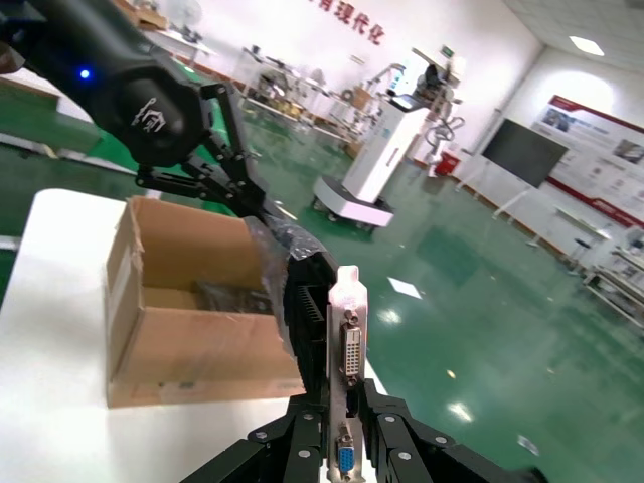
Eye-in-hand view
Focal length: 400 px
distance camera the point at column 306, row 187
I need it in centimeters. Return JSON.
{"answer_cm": 394.7}
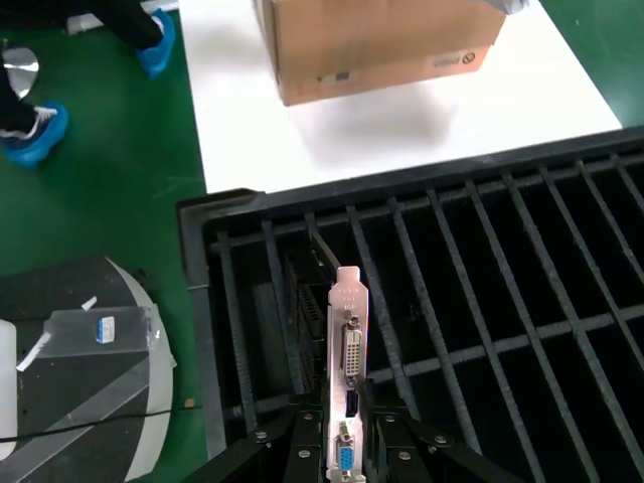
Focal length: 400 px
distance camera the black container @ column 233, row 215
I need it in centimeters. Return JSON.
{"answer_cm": 33.6}
